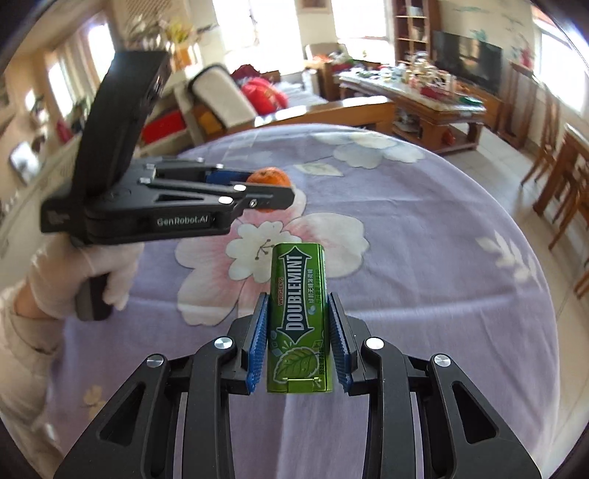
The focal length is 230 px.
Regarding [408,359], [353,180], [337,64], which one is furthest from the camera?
[337,64]

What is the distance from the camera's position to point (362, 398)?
0.351 ft

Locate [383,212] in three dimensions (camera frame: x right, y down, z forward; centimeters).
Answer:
(8.2, -3.2, 19.7)

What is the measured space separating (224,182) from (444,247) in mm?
194

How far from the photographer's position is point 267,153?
0.950 ft

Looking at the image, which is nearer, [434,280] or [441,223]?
[434,280]

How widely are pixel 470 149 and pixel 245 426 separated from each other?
97.13 inches

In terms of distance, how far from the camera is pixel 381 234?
183 millimetres

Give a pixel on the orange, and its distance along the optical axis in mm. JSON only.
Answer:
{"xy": [267, 176], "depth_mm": 177}

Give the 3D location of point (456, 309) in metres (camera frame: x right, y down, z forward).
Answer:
(0.114, 0.044, 0.127)

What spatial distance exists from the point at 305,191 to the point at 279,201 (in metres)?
0.07

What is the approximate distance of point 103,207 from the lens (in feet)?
0.26

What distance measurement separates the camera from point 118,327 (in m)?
0.16

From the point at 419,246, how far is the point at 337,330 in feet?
0.39

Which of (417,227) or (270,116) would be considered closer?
(417,227)

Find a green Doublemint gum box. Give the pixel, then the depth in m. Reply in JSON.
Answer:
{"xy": [297, 317], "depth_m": 0.108}

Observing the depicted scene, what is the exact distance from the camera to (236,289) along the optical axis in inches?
6.60

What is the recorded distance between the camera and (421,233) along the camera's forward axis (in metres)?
0.17

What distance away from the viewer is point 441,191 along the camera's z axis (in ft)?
0.65
